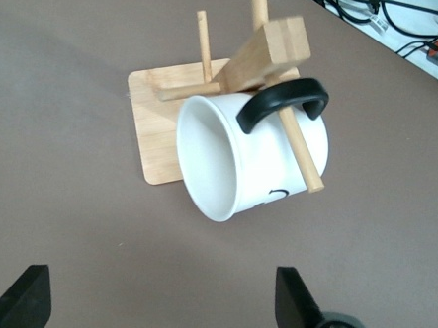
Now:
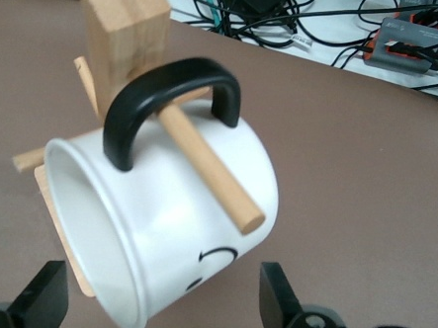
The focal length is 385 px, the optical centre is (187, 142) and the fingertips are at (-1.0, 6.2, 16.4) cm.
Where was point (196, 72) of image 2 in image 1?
[309, 90]
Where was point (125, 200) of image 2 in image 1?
[243, 150]
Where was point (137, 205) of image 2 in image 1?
[248, 154]
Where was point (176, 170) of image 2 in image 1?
[274, 139]
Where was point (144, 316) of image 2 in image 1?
[232, 212]
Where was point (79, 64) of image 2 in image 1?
[201, 17]
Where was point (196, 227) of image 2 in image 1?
[273, 174]
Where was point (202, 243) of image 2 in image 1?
[274, 184]
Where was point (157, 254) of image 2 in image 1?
[250, 183]
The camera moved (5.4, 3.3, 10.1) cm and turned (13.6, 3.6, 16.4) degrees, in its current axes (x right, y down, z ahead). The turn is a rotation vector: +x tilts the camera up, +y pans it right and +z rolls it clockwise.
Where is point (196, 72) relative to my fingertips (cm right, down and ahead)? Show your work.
Match in image 1: (309, 90)
Lens distortion: small
Corrected for the turn = (309, 90) rotated by (-13.6, -3.6, -16.4) degrees = (276, 153)
Parallax in y = 153 - 72 = 81 px
Pixels from centre = 153 - 142 = 11 px
Depth = (focal length · move down - pixels from centre · move ahead) / parallax = (385 · 3.3 - 11 · 10.1) / 81 = (1270.5 - 111.1) / 81 = 1159.4 / 81 = 14.3 cm
Right of the camera = (x - centre x) · depth / focal length = (196 - 187) · 14.3 / 385 = 0.3 cm
Down from the camera = (y - centre y) · depth / focal length = (72 - 142) · 14.3 / 385 = -2.6 cm
Offset = (right, down, depth) - fingertips = (0.3, -2.6, 14.3) - (-1.0, 6.2, 16.4) = (1.3, -8.8, -2.1) cm
Between the fingers? no
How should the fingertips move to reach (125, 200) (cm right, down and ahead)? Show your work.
Match in image 1: (243, 150)
Lens distortion: small
Corrected for the turn = (243, 150) rotated by (-13.6, -3.6, -16.4) degrees = (233, 229)
Parallax in x = 233 - 125 = 108 px
Pixels from centre = 233 - 187 = 46 px
Depth = (focal length · move right - pixels from centre · move ahead) / parallax = (385 · 5.4 - 46 · 10.1) / 108 = (2079 - 464.6) / 108 = 1614.4 / 108 = 14.9 cm
Right of the camera = (x - centre x) · depth / focal length = (125 - 187) · 14.9 / 385 = -2.4 cm
Down from the camera = (y - centre y) · depth / focal length = (200 - 142) · 14.9 / 385 = 2.2 cm
Offset = (right, down, depth) - fingertips = (-2.4, 2.2, 14.9) - (-1.0, 6.2, 16.4) = (-1.4, -4.0, -1.5) cm
Between the fingers? no
